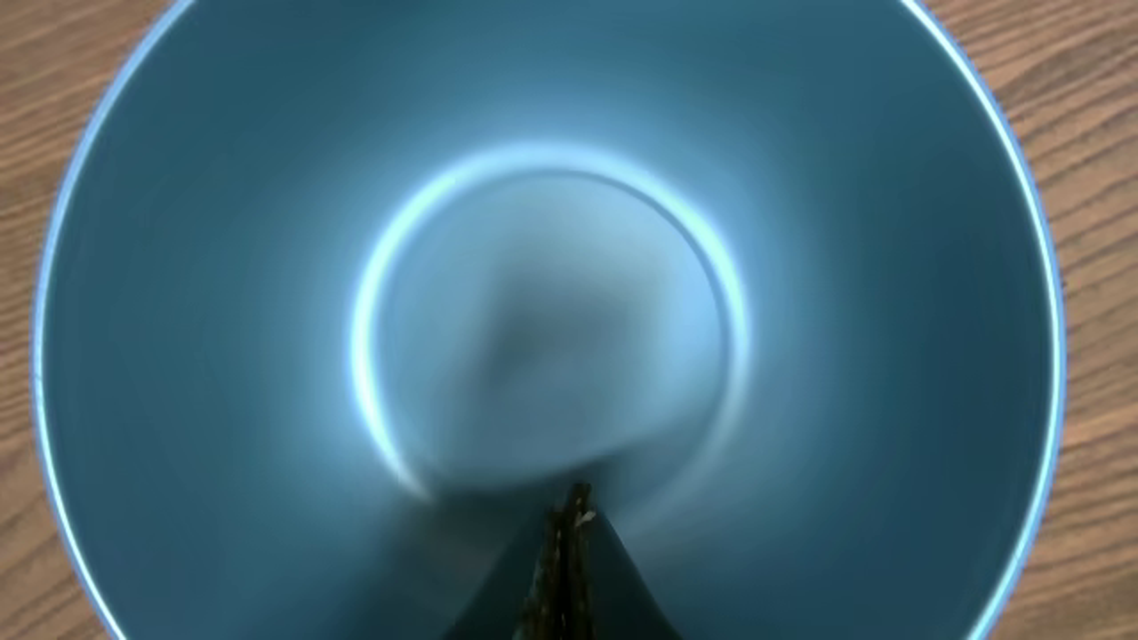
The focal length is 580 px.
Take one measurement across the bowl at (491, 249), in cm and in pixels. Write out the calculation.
Actual span ≈ 16.5 cm
Edges: (36, 320), (1062, 320)
Span in the image = 1062 - 36 = 1026 px
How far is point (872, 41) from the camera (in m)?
0.10
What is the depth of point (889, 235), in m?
0.12
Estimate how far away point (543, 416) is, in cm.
15.6
